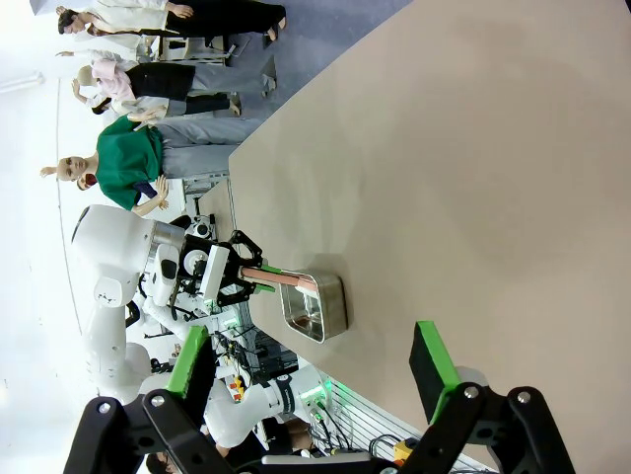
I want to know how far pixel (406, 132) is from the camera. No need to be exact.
~43 cm
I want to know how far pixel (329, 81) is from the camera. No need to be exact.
~57 cm
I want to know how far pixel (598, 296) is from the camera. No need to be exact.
~24 cm
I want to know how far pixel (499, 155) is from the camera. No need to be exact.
~32 cm
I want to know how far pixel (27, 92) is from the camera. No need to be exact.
~339 cm
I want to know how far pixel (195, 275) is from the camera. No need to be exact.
~50 cm
